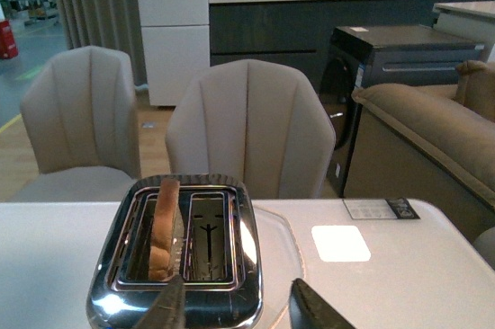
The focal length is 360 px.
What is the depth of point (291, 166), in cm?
112.2
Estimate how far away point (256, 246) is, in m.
0.351
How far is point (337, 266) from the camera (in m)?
0.599
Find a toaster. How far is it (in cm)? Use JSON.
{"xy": [216, 315], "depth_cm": 27.9}
